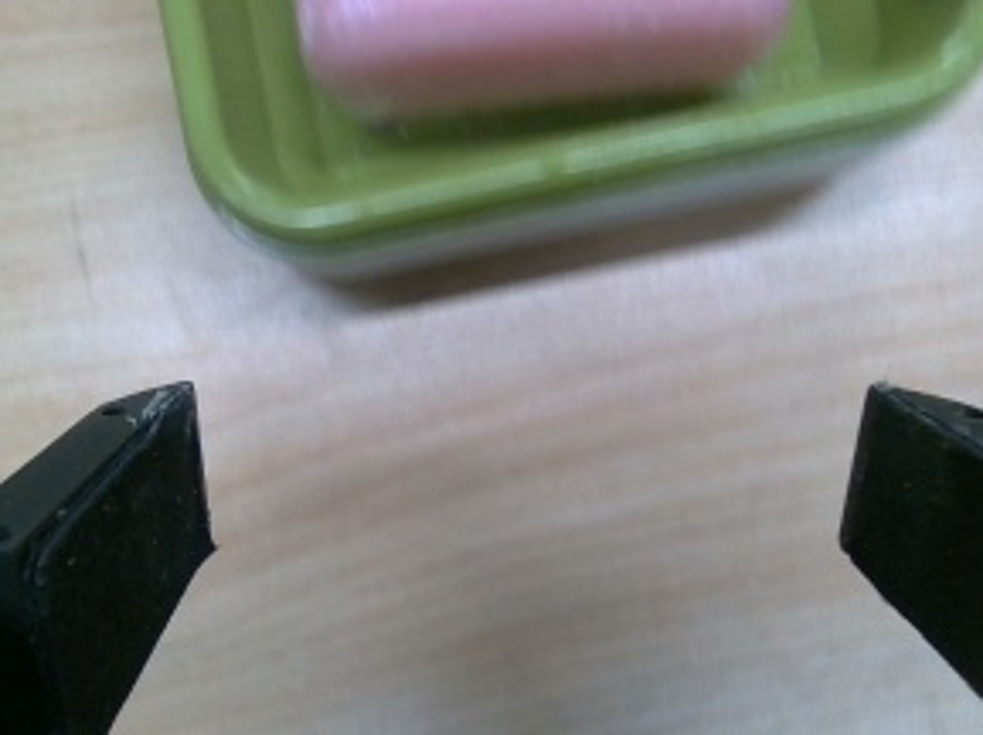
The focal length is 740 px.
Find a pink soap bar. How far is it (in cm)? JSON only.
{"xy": [409, 59], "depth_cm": 11.4}
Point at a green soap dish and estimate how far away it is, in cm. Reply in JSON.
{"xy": [365, 199], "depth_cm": 11.5}
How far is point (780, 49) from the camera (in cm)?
13.6
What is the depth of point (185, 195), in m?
0.15
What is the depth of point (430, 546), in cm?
15.0
